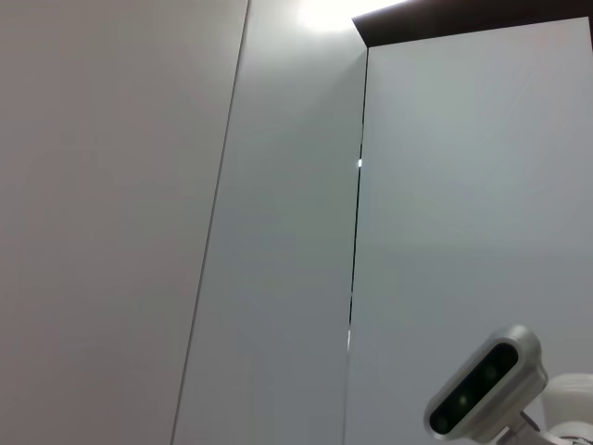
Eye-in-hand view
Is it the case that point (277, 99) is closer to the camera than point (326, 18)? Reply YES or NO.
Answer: YES.
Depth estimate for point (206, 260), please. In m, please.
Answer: About 0.607 m.
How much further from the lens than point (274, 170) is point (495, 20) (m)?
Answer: About 1.511 m.
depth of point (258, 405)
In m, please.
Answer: About 0.675 m.
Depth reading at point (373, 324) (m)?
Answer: About 0.974 m.
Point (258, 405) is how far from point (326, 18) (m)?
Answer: About 0.681 m.
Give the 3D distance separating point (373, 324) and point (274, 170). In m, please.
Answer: About 0.357 m.
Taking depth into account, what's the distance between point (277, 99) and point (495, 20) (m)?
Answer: About 1.824 m.
